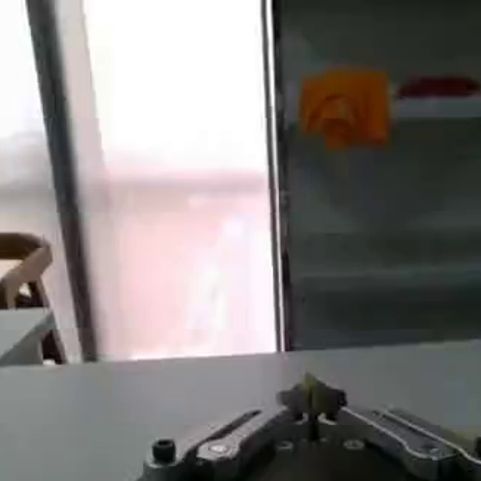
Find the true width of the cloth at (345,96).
0.18 m

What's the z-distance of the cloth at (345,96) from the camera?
0.97 m

